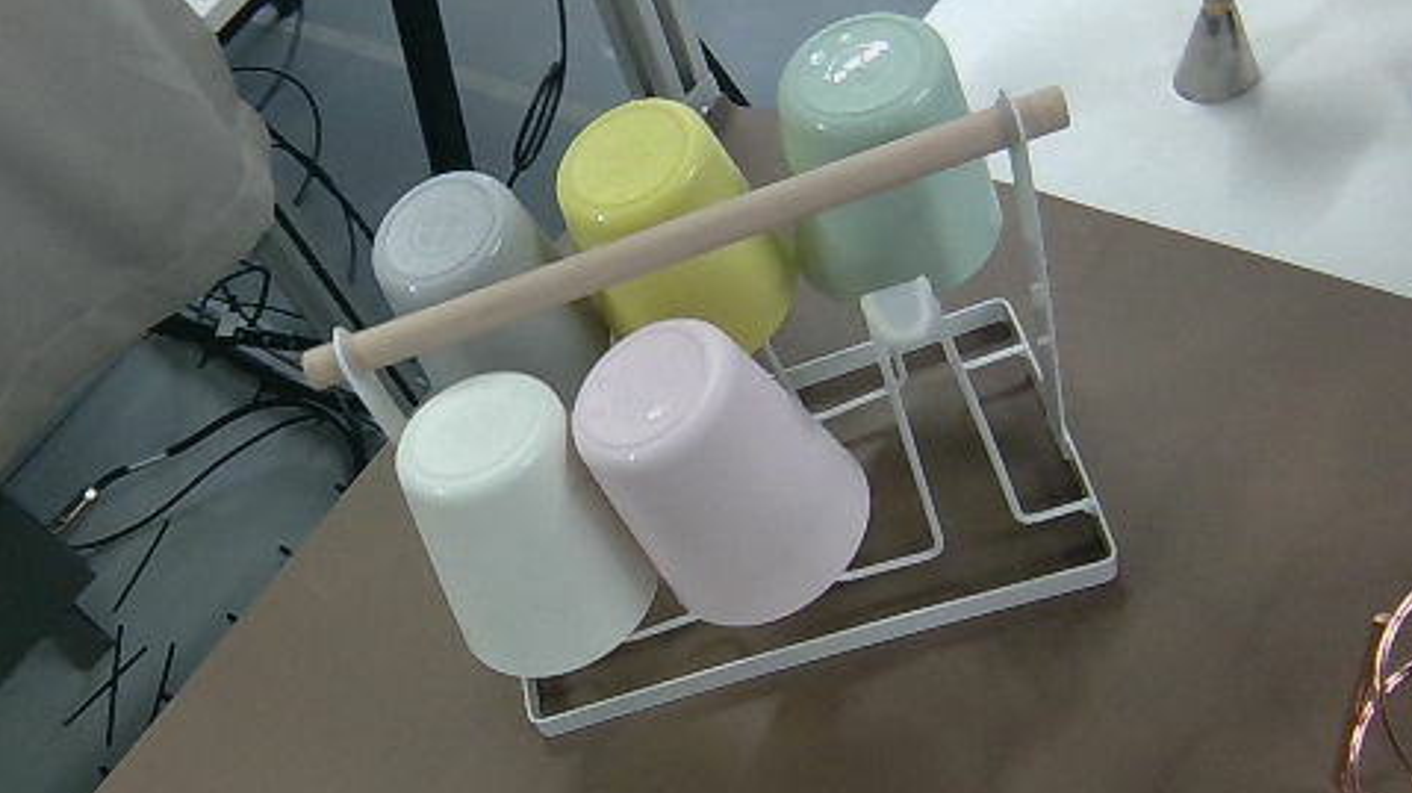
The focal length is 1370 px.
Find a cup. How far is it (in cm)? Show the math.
Pixel: (741, 499)
Edge pixels: (601, 363), (826, 589)
Size in the image = √((826 - 601)² + (589 - 363)²) = 319 px
Physical size ≈ 10.2 cm
Distance from the camera = focal length · physical size / size in the image = 1370 · 10.2 / 319 = 43.8 cm
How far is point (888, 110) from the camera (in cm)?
43.0
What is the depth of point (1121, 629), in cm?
48.4
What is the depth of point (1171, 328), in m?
0.55
